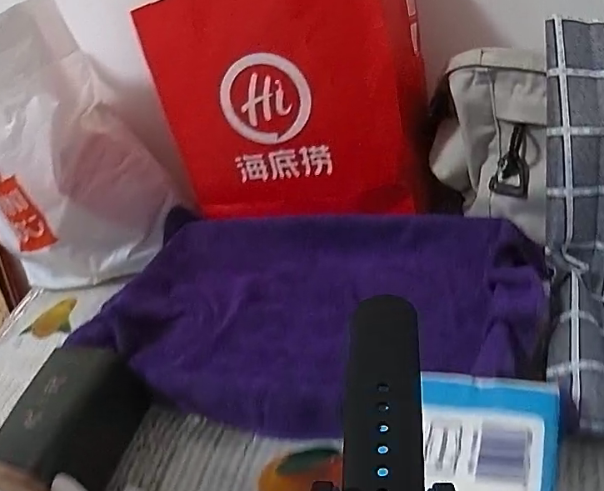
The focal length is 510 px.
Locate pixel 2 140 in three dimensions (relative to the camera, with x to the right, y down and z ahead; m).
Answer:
(-0.301, -0.122, 0.450)

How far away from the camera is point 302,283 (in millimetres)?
458

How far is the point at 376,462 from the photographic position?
0.383ft

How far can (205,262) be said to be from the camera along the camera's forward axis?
514 mm

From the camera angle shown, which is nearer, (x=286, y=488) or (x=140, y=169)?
(x=286, y=488)

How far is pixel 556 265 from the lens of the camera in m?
0.335

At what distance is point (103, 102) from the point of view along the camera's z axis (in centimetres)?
54.0

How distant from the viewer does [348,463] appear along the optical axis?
117 mm

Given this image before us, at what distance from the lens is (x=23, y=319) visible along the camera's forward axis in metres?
0.560

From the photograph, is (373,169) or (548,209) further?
(373,169)

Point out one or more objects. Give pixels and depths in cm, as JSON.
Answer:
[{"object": "black perforated rubber watch strap", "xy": [379, 468], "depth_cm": 11.6}]

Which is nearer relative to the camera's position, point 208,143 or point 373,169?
point 373,169

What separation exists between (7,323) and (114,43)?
1.207ft

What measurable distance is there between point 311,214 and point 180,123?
160mm

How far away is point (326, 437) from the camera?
0.308 metres

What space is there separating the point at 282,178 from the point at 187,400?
0.227m

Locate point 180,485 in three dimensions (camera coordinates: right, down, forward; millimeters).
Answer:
(-86, 154, 309)

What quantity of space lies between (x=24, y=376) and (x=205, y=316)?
215 mm
